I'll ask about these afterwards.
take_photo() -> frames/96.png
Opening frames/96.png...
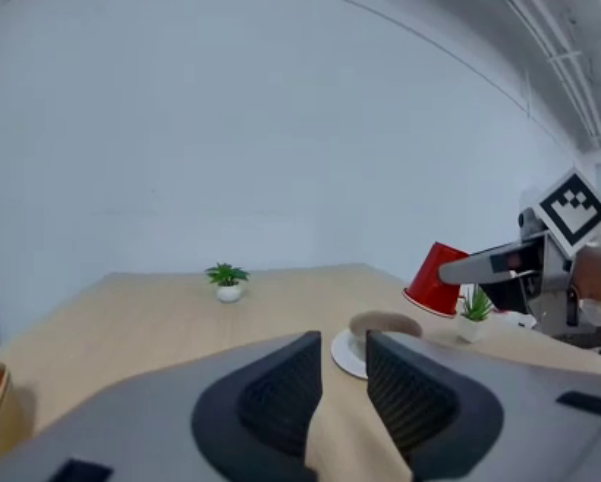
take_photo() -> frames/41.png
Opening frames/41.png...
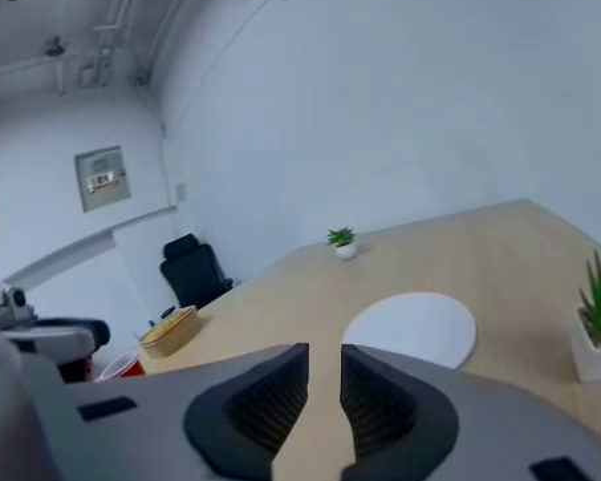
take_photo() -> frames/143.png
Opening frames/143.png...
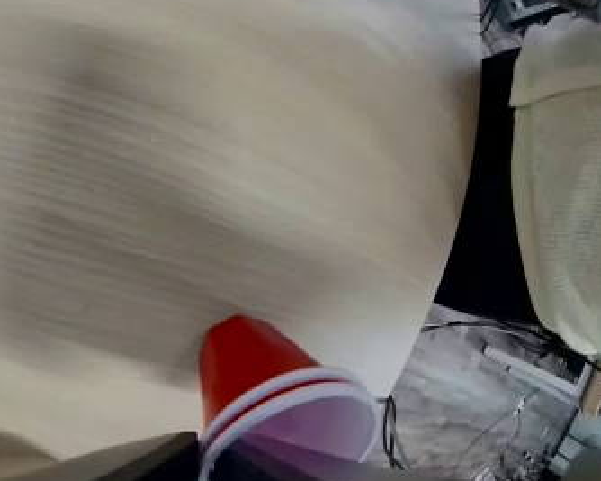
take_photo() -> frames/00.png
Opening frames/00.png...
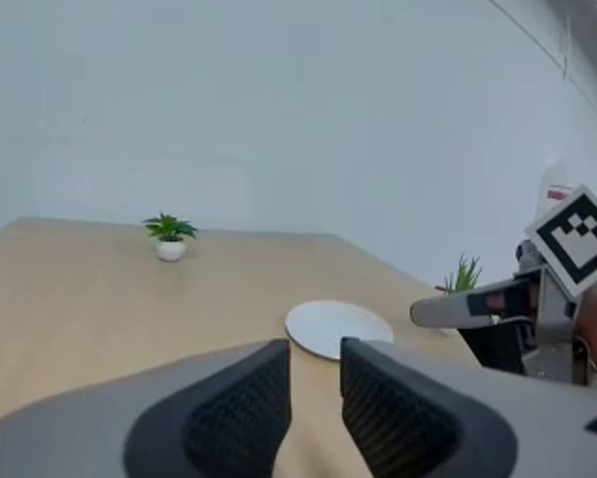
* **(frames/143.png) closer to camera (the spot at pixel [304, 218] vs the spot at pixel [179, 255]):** the spot at pixel [179, 255]
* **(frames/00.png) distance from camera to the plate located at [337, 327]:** 16.4 in
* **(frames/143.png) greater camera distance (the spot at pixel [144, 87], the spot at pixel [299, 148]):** the spot at pixel [299, 148]
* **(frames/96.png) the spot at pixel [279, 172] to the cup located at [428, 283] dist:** 29.4 in
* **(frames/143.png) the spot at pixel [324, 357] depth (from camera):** 7.5 in
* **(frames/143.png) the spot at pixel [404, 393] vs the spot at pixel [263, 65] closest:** the spot at pixel [263, 65]
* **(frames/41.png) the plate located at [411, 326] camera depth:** 8.2 in
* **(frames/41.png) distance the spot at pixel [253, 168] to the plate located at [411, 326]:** 46.0 in
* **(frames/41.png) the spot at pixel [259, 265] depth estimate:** 57.2 in
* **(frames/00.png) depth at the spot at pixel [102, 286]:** 16.4 in
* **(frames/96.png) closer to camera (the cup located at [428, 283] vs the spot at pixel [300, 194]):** the cup located at [428, 283]
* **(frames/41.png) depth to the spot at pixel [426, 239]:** 18.2 in
